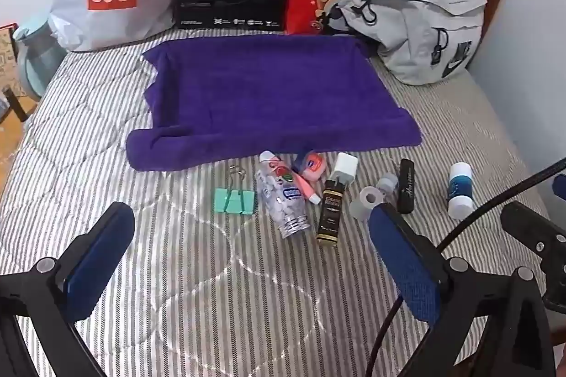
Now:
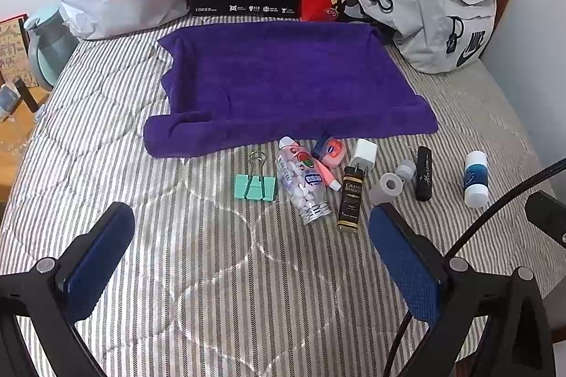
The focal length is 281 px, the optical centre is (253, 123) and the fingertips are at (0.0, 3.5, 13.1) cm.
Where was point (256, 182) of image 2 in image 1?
[235, 196]
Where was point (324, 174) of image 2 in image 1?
[304, 188]
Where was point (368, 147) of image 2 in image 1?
[349, 160]
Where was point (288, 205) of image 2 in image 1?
[267, 219]
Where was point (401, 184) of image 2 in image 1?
[381, 197]
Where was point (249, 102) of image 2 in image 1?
[230, 116]
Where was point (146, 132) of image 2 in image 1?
[128, 145]
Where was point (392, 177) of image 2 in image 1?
[372, 190]
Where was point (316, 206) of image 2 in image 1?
[295, 220]
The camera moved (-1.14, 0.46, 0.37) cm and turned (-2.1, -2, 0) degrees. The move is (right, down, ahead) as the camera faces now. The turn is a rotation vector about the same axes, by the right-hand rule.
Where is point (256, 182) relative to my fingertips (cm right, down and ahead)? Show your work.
In image 1: (235, 196)
Lens distortion: too large to triangulate
Estimated depth ≈ 29.0 cm
Right of the camera = (x − centre x) × depth ÷ focal length = (256 − 253) × 29.0 ÷ 281 = 0.3 cm
Down from the camera = (y − centre y) × depth ÷ focal length = (182 − 123) × 29.0 ÷ 281 = 6.1 cm
From the fingertips = (right, down, depth) − fingertips = (0.3, 6.1, 29.0) − (0.0, 3.5, 13.1) = (0.3, 2.6, 15.9) cm
Would closing now pinch that exact spot? no
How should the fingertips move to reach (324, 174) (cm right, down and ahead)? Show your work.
In image 1: (304, 188)
Lens distortion: too large to triangulate
Estimated depth ≈ 30.3 cm
Right of the camera ≈ 8.0 cm
Down from the camera ≈ 5.6 cm
From the fingertips = (right, down, depth) − fingertips = (8.0, 5.6, 30.3) − (0.0, 3.5, 13.1) = (8.0, 2.1, 17.2) cm
Would closing now pinch that exact spot? no
